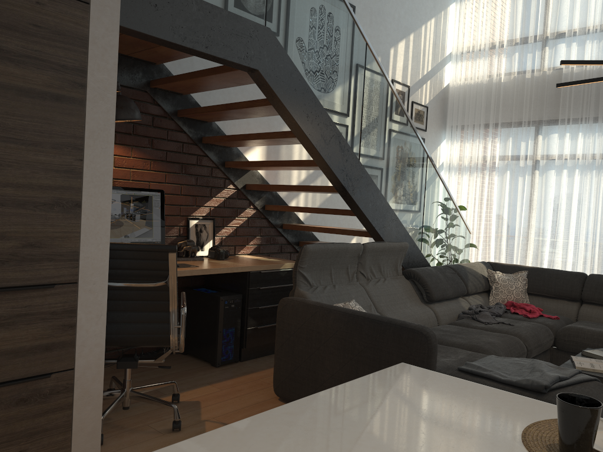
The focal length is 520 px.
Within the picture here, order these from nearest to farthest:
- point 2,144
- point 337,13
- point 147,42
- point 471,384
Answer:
point 471,384 → point 2,144 → point 147,42 → point 337,13

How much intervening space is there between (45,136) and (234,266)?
1996 millimetres

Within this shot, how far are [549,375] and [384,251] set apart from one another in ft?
5.35

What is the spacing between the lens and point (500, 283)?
486cm

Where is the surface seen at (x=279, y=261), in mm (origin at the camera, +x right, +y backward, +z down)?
(-187, -4412, 296)

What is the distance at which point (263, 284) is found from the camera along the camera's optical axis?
4069mm

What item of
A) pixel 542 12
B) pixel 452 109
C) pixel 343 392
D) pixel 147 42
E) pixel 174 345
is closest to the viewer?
pixel 343 392

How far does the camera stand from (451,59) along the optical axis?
729 cm

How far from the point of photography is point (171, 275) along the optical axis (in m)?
2.68

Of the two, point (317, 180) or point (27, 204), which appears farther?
point (317, 180)

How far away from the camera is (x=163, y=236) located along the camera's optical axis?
12.6 ft

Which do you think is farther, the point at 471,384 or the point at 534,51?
the point at 534,51

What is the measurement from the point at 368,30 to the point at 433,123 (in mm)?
1840

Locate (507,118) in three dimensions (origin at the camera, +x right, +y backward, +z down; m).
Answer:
(2.65, -6.72, -1.38)

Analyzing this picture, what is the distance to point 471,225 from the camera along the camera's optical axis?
23.1 ft

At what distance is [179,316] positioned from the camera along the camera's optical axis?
167 inches

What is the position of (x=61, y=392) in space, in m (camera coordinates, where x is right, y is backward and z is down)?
(-0.99, -2.16, 0.69)

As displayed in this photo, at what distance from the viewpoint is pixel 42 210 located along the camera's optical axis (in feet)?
6.74

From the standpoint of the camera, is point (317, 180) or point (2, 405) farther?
point (317, 180)

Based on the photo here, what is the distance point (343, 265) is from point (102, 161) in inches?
74.7

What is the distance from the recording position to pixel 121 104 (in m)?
3.29

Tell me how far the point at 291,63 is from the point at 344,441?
279cm

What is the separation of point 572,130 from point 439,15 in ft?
7.71
